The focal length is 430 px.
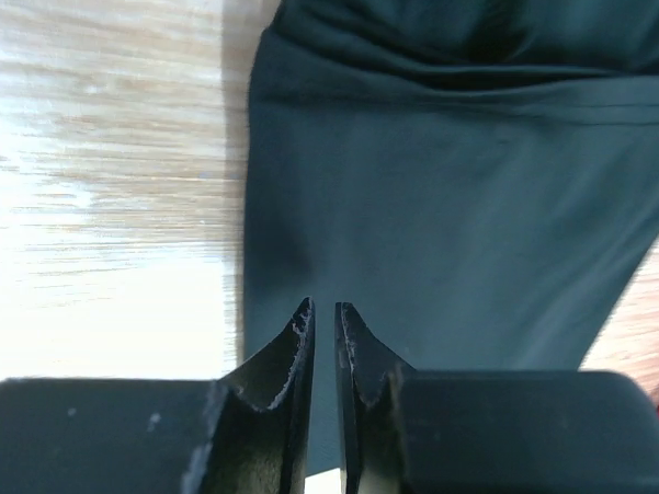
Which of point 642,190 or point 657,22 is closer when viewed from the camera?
point 657,22

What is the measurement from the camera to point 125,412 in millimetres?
32

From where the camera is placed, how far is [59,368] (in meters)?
0.157

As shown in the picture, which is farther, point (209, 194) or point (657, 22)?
point (657, 22)

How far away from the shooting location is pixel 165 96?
12.3cm

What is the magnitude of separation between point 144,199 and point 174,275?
0.102 feet

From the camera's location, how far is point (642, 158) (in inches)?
8.22

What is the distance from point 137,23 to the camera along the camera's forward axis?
0.368 ft

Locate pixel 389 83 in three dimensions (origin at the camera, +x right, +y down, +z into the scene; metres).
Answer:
(0.020, -0.055, 0.145)

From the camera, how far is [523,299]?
233mm

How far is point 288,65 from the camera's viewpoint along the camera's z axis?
0.427ft

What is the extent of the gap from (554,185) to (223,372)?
17.3cm

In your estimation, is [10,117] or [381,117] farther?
[381,117]

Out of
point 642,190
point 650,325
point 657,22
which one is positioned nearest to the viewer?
point 657,22

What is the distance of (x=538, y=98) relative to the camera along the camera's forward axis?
16.9cm

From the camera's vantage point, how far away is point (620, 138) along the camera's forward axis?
0.647ft

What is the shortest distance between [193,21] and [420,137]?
8.4cm

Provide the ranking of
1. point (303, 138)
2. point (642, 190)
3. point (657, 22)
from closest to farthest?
point (303, 138) → point (657, 22) → point (642, 190)

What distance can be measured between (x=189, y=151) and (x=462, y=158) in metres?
0.103

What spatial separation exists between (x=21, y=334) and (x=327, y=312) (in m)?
0.111

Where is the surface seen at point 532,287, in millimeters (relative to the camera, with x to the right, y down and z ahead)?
(110, 22, 231)

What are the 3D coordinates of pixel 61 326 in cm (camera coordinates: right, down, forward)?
(-9.2, 2.8, 14.8)

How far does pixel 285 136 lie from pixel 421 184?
2.34 inches
